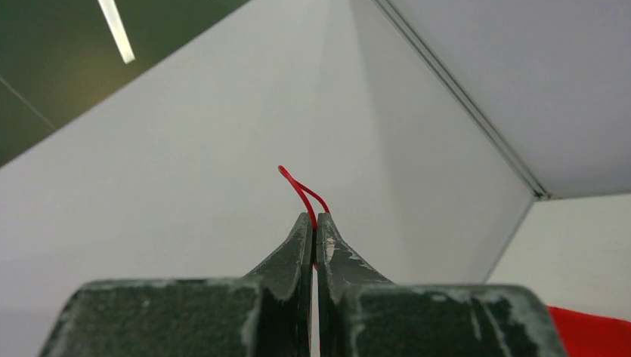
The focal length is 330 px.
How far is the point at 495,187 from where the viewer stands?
942 mm

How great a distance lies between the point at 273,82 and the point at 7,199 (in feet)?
1.799

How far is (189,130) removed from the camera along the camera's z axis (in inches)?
27.26

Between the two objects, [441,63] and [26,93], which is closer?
[441,63]

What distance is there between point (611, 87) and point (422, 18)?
0.457 metres

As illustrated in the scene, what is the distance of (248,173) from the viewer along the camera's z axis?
0.722 meters

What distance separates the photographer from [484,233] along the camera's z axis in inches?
35.54

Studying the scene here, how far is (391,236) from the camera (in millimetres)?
809

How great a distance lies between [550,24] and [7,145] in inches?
97.52

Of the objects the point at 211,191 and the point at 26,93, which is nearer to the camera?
the point at 211,191

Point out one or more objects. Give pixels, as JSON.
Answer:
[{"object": "red cable", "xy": [300, 191]}]

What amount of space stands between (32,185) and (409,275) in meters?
0.809

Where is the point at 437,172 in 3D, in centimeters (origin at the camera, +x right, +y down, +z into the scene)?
(33.1, -1.6, 88.3)

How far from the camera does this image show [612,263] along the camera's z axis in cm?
63.4

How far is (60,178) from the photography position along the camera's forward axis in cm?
60.4

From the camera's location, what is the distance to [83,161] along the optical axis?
2.035 ft

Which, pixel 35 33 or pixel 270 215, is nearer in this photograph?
pixel 270 215

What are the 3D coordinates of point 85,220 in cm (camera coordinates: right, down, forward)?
(-42.8, 7.7, 60.7)
